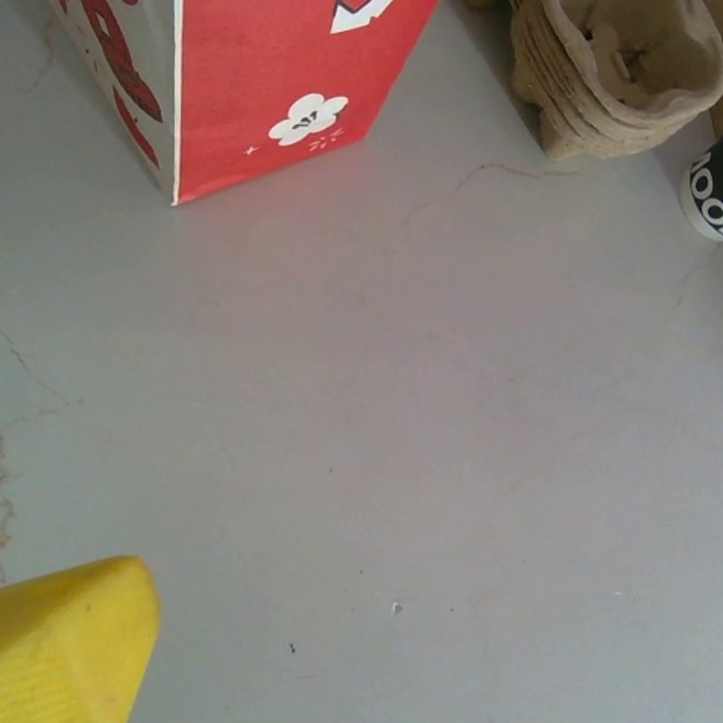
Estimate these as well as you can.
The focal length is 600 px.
**If you covered the left half of this photo with your hand, would most of the pulp carrier still be visible?**
yes

**Should a planner that only sees the left half of the picture be able to grasp the pulp carrier?**
no

